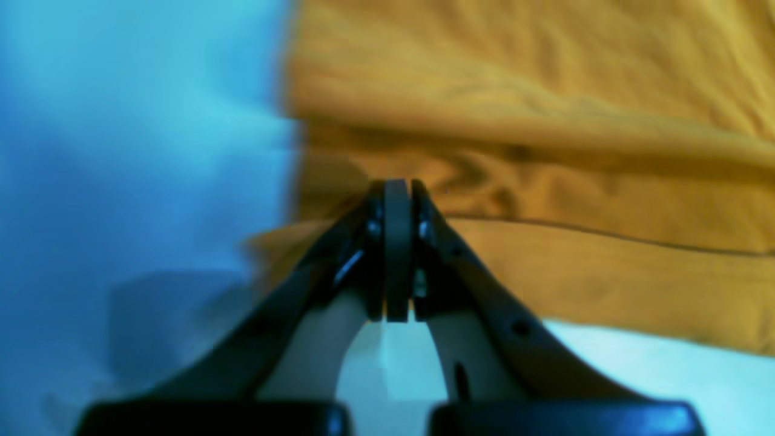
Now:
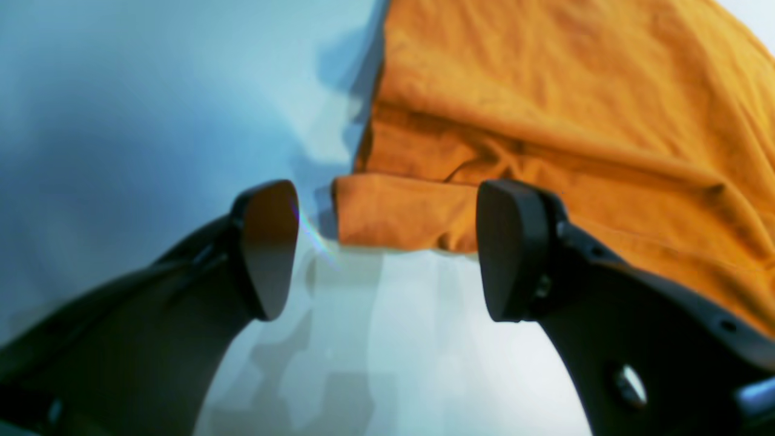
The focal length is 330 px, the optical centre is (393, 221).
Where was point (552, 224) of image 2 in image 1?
on the gripper
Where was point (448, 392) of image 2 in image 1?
out of view
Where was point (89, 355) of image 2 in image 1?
on the gripper
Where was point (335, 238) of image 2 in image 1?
hidden
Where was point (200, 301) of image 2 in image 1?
on the gripper
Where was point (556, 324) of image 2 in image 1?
on the gripper
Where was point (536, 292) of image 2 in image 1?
on the gripper
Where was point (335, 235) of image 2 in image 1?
hidden
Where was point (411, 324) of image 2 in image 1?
[394, 410]
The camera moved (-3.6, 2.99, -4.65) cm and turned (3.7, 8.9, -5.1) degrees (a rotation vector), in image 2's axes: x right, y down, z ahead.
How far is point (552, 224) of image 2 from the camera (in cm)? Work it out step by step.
Same point in image 1: it moves with the camera, so can't triangulate
Depth ≈ 7.6 cm
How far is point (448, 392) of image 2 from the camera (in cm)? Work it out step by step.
Same point in image 1: out of view, so can't triangulate
Depth ≈ 17.1 cm
